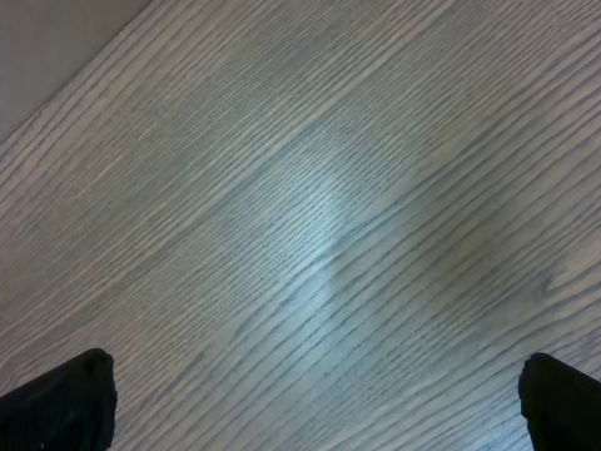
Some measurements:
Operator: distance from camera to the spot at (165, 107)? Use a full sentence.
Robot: From the viewpoint of this photo, the spot at (165, 107) is 343mm away.
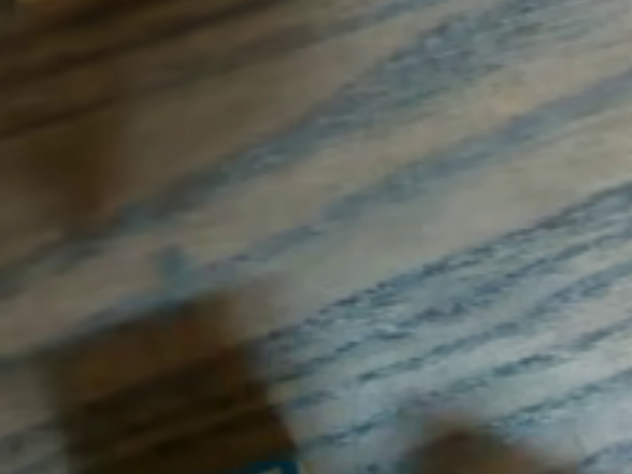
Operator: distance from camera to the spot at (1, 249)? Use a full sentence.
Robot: From the viewpoint of this photo, the spot at (1, 249) is 122mm away.
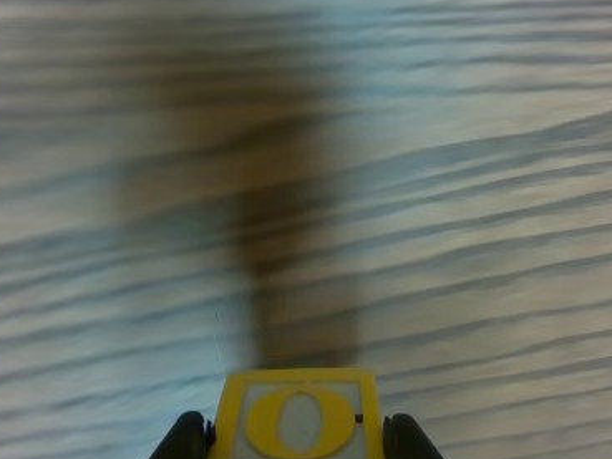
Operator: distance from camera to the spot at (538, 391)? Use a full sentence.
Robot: From the viewpoint of this photo, the spot at (538, 391) is 143mm away.
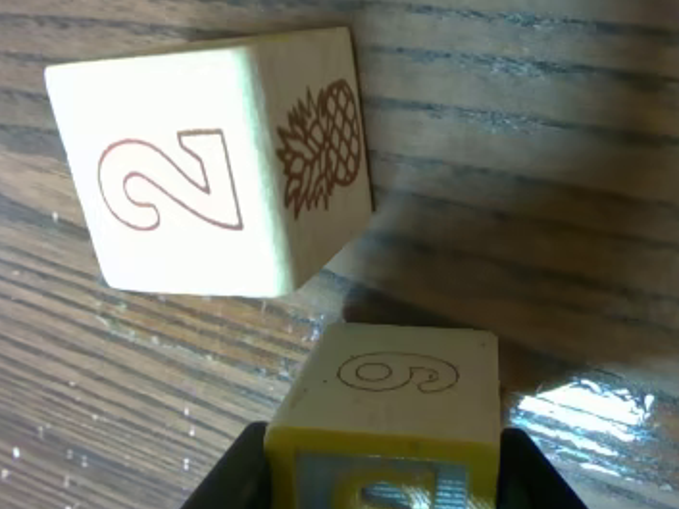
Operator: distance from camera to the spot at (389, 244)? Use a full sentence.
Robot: From the viewpoint of this photo, the spot at (389, 244) is 104mm away.
